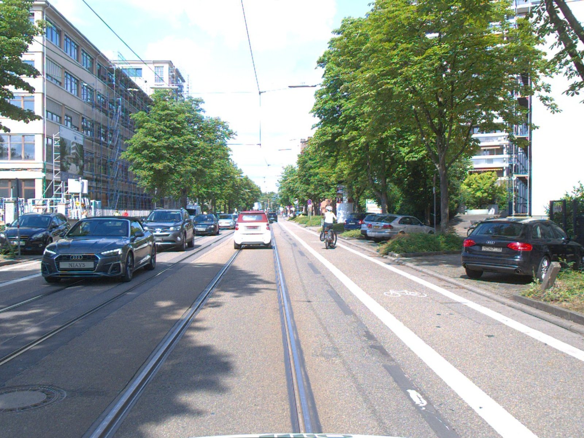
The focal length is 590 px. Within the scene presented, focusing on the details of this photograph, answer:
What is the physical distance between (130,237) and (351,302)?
19.7 feet

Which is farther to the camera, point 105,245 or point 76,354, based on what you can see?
point 105,245

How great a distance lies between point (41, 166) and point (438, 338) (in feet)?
186

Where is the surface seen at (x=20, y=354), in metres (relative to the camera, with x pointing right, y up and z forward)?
(-3.04, -1.45, 6.51)

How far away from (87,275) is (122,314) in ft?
12.7

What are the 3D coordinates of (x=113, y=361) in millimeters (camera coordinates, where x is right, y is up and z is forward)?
(-1850, -1404, 6069)

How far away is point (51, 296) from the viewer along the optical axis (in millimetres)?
10779

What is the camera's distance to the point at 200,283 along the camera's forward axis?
41.4 feet

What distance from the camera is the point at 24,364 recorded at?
5977 millimetres

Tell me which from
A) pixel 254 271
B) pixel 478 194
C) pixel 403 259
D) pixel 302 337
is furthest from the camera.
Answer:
pixel 478 194

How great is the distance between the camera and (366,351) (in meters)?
6.65

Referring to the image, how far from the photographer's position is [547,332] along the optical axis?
799cm

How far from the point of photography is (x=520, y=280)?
13.9 meters

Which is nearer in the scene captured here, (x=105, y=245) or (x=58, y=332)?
(x=58, y=332)

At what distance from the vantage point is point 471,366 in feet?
20.1

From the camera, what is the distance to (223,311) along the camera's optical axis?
30.3 feet

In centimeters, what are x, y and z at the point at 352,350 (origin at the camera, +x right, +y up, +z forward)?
(69, -143, 674)

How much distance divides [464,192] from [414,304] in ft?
142

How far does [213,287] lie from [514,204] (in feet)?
79.4

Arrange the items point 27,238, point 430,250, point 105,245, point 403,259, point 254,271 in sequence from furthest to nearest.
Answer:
1. point 430,250
2. point 27,238
3. point 403,259
4. point 254,271
5. point 105,245

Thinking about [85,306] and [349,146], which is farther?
[349,146]

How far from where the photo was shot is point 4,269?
16.5 metres

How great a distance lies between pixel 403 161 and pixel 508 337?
3447cm
